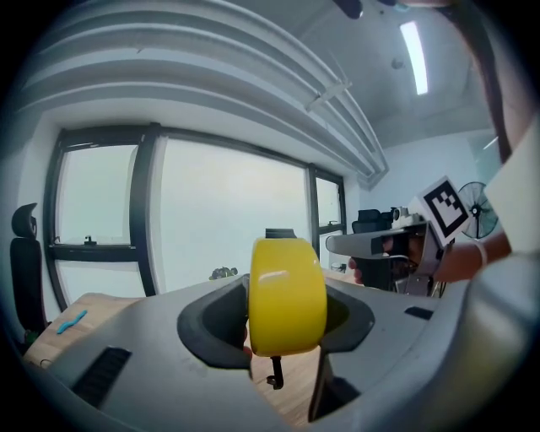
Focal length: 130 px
**Question:** Does the gap between the lens and the spot at column 323, row 220 exceed 1 meter? Yes or no?
**Answer:** Yes.

**Question:** Range to the spot at column 240, row 199?
**Answer:** ~1.08 meters.

**Question:** Does the spot at column 303, row 213 or the spot at column 343, row 205 sit farther from the camera?
**Answer:** The spot at column 343, row 205.

**Question:** What's the distance from my viewpoint to the spot at column 206, row 233?
**Answer:** ~0.90 meters.

**Question:** What's farther from the viewpoint: the spot at column 337, row 224 or the spot at column 233, row 137?
**Answer:** The spot at column 337, row 224.

